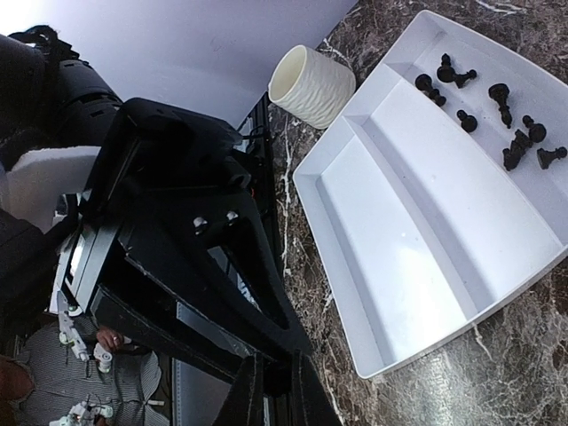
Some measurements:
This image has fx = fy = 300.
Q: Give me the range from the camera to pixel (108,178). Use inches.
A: 3.8 in from the camera.
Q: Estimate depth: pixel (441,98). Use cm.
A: 25.0 cm, roughly.
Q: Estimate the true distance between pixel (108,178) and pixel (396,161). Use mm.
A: Best guess: 272 mm.
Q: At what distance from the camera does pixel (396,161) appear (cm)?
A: The depth is 29.3 cm.
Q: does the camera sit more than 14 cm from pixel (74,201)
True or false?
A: false
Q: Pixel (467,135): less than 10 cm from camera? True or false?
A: false
